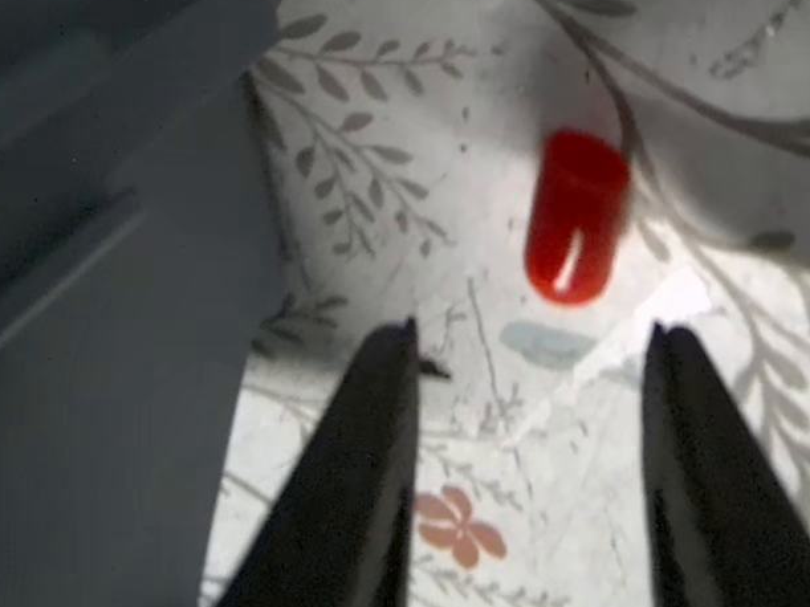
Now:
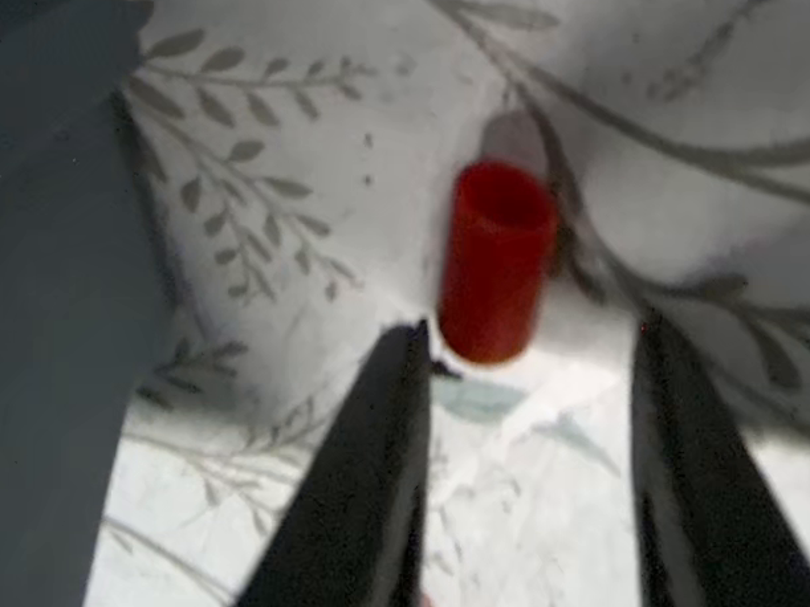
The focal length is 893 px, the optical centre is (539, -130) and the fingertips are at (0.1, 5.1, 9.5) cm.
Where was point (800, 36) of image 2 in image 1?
out of view
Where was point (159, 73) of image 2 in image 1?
[285, 53]
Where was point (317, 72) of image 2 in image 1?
[423, 52]
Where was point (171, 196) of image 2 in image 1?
[288, 163]
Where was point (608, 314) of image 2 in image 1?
[670, 268]
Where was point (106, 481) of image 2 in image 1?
[231, 416]
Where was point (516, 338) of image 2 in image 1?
[592, 286]
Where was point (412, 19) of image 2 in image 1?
[509, 6]
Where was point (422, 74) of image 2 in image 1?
[515, 54]
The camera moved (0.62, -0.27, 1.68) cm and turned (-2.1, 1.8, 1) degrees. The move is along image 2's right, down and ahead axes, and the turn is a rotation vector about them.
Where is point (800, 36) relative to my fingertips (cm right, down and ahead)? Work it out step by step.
Match in image 1: out of view, so can't triangulate
Depth by eye: about 7.9 cm
Right of the camera = (x - centre x) * depth / focal length = (800 - 539) * 7.9 / 893 = 2.3 cm
Down from the camera = (y - centre y) * depth / focal length = (36 - (-130)) * 7.9 / 893 = 1.5 cm
From the fingertips = (right, down, depth) - fingertips = (2.3, 1.5, 7.9) - (0.1, 5.1, 9.5) = (2.2, -3.6, -1.6) cm
Is that point where the fingertips would close? no
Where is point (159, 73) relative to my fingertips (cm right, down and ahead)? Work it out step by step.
Match in image 1: (285, 53)
Lens distortion: small
Without the rotation = (285, 53) rotated by (2.1, -1.8, -1) degrees = (259, 25)
Disparity in x = 259 - 159 = 100 px
Pixels from centre = 259 - 539 = -280 px
Depth = (focal length * move right - pixels from centre * move ahead) / disparity = (893 * 0.62 - (-280) * 1.68) / 100 = (553.66 - (-470.4)) / 100 = 1024.06 / 100 = 10.2 cm
Right of the camera = (x - centre x) * depth / focal length = (159 - 539) * 10.2 / 893 = -4.3 cm
Down from the camera = (y - centre y) * depth / focal length = (73 - (-130)) * 10.2 / 893 = 2.3 cm
From the fingertips = (right, down, depth) - fingertips = (-4.3, 2.3, 10.2) - (0.1, 5.1, 9.5) = (-4.4, -2.8, 0.7) cm
Is that point where the fingertips would close? no
